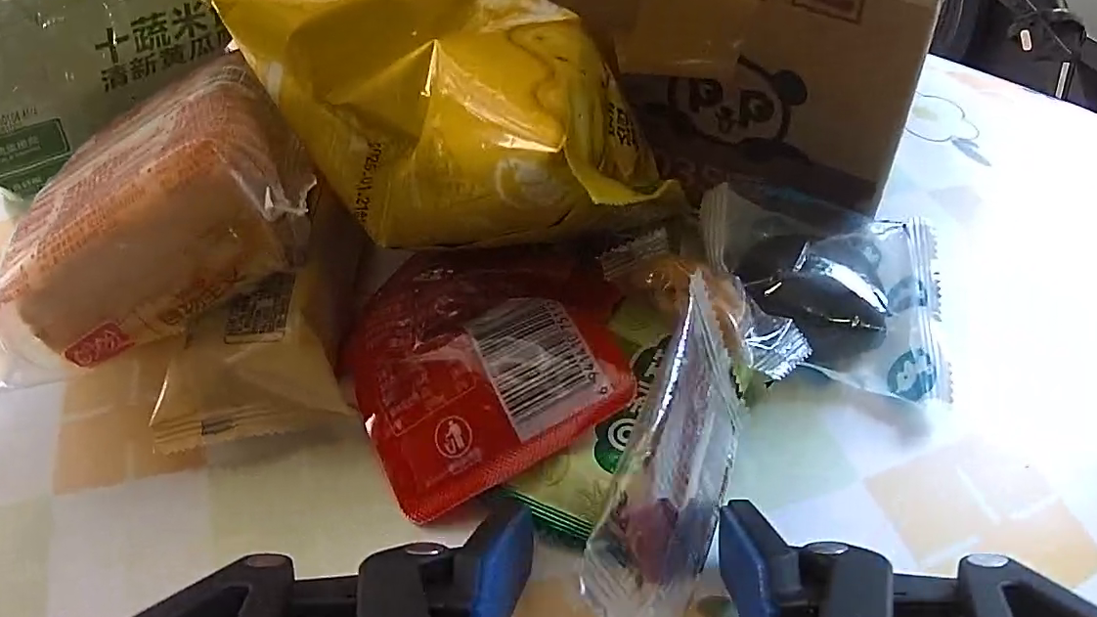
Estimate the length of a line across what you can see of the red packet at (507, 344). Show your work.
Physical size ≈ 7.5 cm
Edges: (364, 419), (617, 288)
Size in the image = √((617 - 364)² + (419 - 288)²) = 285 px
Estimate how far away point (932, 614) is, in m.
0.085
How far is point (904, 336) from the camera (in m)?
0.205
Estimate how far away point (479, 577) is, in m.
0.093
